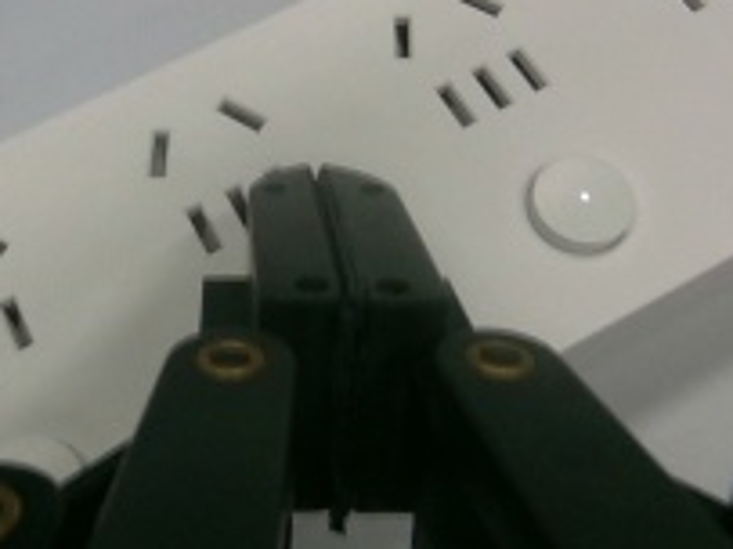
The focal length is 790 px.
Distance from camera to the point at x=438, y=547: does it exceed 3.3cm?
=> yep
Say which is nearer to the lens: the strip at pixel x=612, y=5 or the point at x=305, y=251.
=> It looks like the point at x=305, y=251 is nearer.
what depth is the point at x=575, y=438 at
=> The depth is 7cm.
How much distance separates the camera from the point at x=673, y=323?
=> Its depth is about 14cm.
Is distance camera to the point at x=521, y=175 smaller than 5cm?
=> nope
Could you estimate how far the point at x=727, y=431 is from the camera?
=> 14cm from the camera.
